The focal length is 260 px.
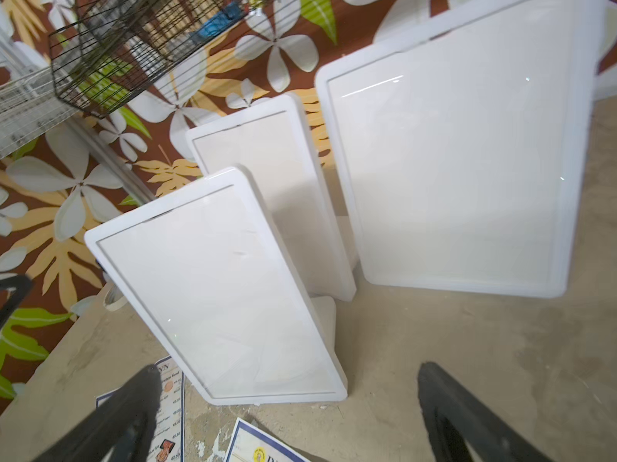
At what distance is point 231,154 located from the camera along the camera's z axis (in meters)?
0.271

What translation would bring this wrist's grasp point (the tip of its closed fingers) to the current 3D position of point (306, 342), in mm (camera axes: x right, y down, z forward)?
(4, 37, 124)

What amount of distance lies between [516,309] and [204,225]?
0.899 ft

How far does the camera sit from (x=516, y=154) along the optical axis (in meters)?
0.197

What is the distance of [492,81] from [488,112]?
0.062 feet

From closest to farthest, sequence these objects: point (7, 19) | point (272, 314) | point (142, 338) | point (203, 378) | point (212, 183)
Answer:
1. point (212, 183)
2. point (272, 314)
3. point (203, 378)
4. point (142, 338)
5. point (7, 19)

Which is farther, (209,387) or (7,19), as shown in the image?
(7,19)

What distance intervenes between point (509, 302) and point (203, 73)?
0.582m

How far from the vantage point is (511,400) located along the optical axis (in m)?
0.206

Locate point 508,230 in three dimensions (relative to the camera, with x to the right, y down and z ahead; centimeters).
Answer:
(16.1, 0.0, 22.5)

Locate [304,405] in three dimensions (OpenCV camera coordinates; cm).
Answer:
(-0.5, 16.1, 25.7)

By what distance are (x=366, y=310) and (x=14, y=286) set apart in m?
0.377

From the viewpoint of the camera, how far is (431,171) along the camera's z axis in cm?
22.4

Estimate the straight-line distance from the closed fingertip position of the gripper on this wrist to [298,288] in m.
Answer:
0.102

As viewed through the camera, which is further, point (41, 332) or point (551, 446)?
point (41, 332)

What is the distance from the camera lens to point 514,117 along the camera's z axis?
18.7 cm

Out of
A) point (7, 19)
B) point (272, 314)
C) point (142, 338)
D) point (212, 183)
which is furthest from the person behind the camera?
point (7, 19)

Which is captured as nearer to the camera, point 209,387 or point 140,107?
point 209,387

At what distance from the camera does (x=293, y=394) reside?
256mm

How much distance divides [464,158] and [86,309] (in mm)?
779

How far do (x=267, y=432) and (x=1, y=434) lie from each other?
53.6 centimetres

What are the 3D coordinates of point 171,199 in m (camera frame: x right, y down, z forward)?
(-0.098, -0.021, 0.177)

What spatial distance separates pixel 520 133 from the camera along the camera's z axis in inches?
7.49

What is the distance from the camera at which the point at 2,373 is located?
0.488m

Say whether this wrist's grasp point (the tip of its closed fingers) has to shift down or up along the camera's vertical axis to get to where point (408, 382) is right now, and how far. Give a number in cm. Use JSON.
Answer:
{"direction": "down", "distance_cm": 7.5}

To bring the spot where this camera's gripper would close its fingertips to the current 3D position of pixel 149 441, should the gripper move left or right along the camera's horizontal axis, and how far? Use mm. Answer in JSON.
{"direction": "left", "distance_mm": 47}

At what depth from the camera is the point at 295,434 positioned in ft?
0.800
